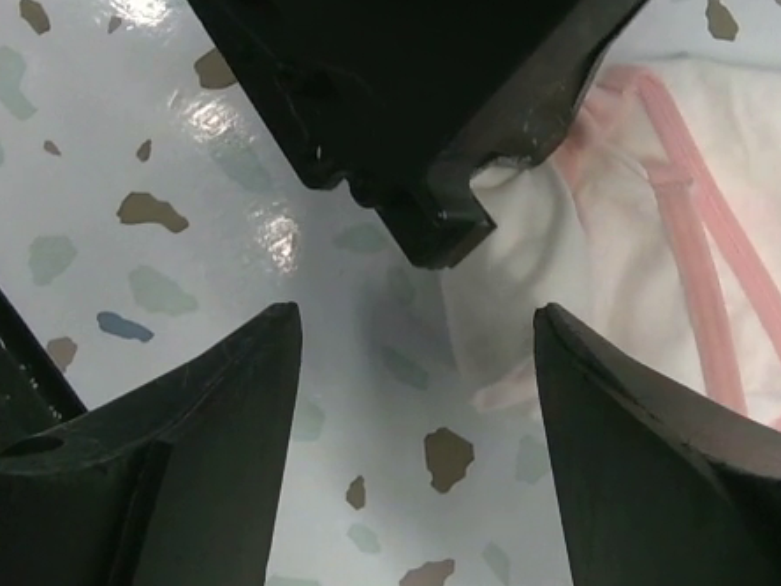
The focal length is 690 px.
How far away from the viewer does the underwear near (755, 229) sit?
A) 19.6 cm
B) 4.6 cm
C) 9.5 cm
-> A) 19.6 cm
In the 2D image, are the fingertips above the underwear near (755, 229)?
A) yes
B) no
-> B) no
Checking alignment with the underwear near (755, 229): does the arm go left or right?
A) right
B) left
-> A) right
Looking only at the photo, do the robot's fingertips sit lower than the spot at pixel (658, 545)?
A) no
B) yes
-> A) no
